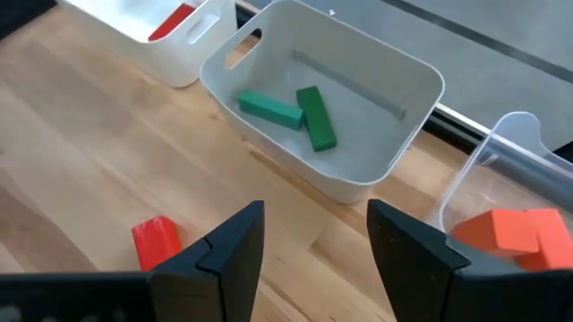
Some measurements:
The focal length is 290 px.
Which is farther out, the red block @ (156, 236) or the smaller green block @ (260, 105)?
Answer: smaller green block
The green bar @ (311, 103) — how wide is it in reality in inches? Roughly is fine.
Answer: 1
